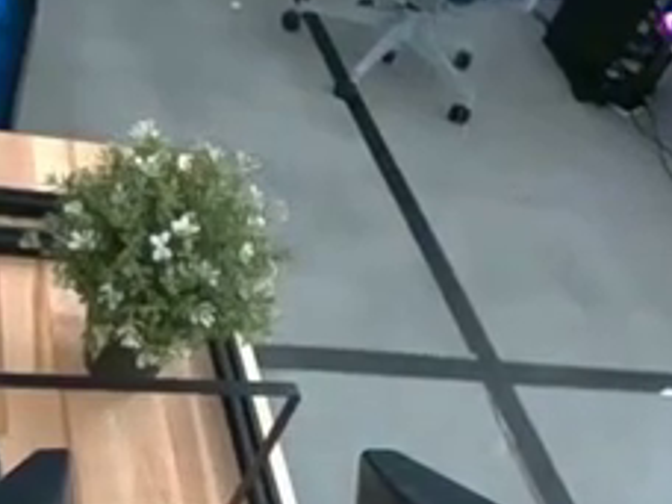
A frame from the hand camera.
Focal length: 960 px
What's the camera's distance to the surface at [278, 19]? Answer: Depth: 346.1cm.
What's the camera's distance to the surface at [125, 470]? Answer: Depth: 71.8cm.
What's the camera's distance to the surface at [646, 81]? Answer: Depth: 391.3cm.
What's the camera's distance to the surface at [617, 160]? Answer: Depth: 359.5cm.
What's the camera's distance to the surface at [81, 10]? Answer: Depth: 304.2cm.
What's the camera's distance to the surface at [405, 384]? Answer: Depth: 228.3cm.
